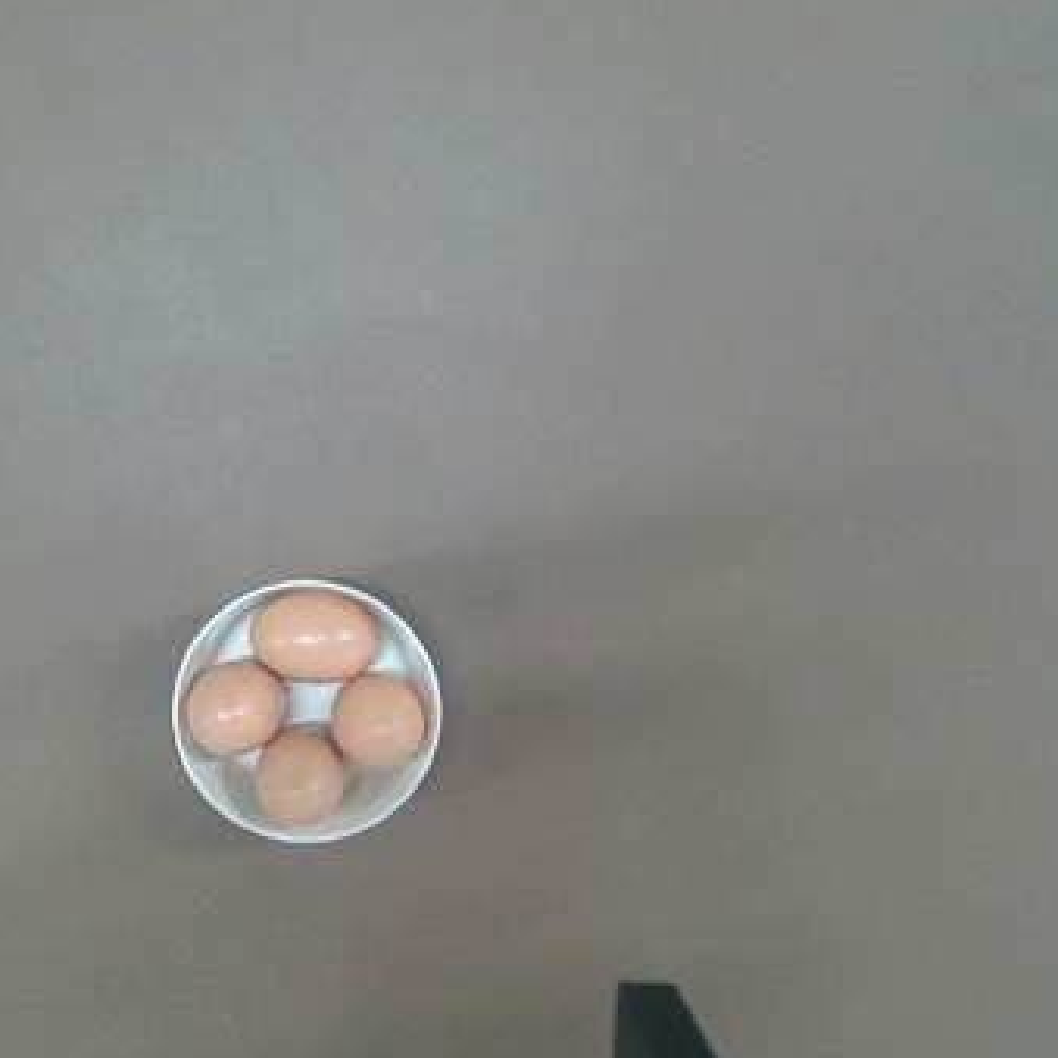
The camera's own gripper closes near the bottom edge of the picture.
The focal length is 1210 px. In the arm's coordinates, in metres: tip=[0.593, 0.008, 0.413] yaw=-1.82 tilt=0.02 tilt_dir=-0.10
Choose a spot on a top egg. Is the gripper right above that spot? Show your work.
Top egg: at (313, 635)
Where the gripper would land: (321, 624)
Error right in the image ≈ -0.003 m
Error up in the image ≈ -0.005 m
Image right, in the arm's axes = (cos(yaw), sin(yaw)) = (cos(-1.82), sin(-1.82)) = (-0.247, -0.969)
Image up, in the arm's axes = (-sin(yaw), cos(yaw)) = (0.969, -0.247)
Move = error right × image right + error up × image up = -0.003 × (-0.247, -0.969) + (-0.005) × (0.969, -0.247) = (-0.004, 0.004) m
New position = tip + move = (0.593, 0.008) + (-0.004, 0.004) = (0.589, 0.012) m
Length of the move = √((-0.004)² + 0.004²) = 0.006 m
Lined up (within 0.02 m)? 0.006 < 0.02, so yes
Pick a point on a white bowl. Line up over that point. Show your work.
White bowl: at (376, 797)
Where the gripper would land: (321, 624)
Error right in the image ≈ 0.023 m
Error up in the image ≈ -0.080 m
Image right, in the arm's axes = (cos(yaw), sin(yaw)) = (cos(-1.82), sin(-1.82)) = (-0.247, -0.969)
Image up, in the arm's axes = (-sin(yaw), cos(yaw)) = (0.969, -0.247)
Move = error right × image right + error up × image up = 0.023 × (-0.247, -0.969) + (-0.080) × (0.969, -0.247) = (-0.083, -0.003) m
New position = tip + move = (0.593, 0.008) + (-0.083, -0.003) = (0.510, 0.005) m
Length of the move = √((-0.083)² + (-0.003)²) = 0.083 m
Already lined up (within 0.02 m)? 0.083 ≥ 0.02, so no
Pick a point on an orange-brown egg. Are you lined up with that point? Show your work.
Orange-brown egg: at (298, 781)
Where the gripper would land: (321, 624)
Error right in the image ≈ -0.011 m
Error up in the image ≈ -0.069 m
Image right, in the arm's axes = (cos(yaw), sin(yaw)) = (cos(-1.82), sin(-1.82)) = (-0.247, -0.969)
Image up, in the arm's axes = (-sin(yaw), cos(yaw)) = (0.969, -0.247)
Move = error right × image right + error up × image up = -0.011 × (-0.247, -0.969) + (-0.069) × (0.969, -0.247) = (-0.064, 0.028) m
New position = tip + move = (0.593, 0.008) + (-0.064, 0.028) = (0.529, 0.036) m
Length of the move = √((-0.064)² + 0.028²) = 0.070 m
Lined up (within 0.02 m)? 0.070 ≥ 0.02, so no
